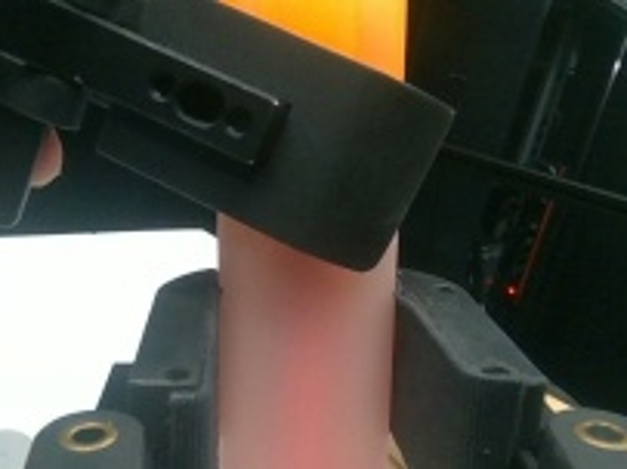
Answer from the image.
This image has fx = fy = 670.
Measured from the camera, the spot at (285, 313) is 0.09 m away.
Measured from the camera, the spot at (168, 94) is 0.08 m away.
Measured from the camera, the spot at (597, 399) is 1.86 m away.
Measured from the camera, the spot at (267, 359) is 0.09 m away.
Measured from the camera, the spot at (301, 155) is 0.08 m away.
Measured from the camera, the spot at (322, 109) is 0.08 m away.
